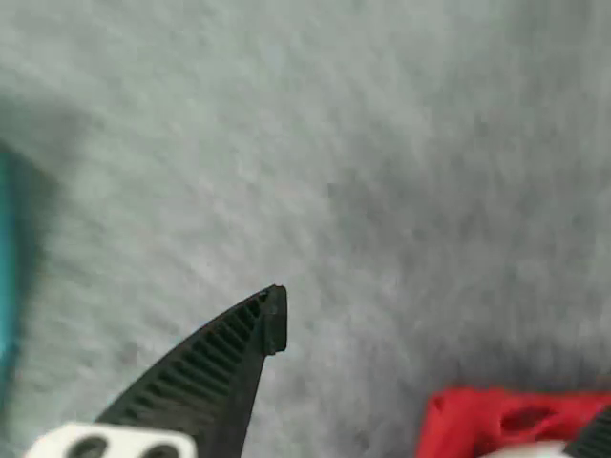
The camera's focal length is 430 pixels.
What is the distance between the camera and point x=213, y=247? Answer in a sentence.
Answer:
The distance between the lens and point x=213, y=247 is 17.0 centimeters.
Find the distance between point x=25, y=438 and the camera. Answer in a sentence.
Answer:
By my estimate, point x=25, y=438 is 17.5 centimeters from the camera.
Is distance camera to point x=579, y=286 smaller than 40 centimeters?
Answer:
Yep
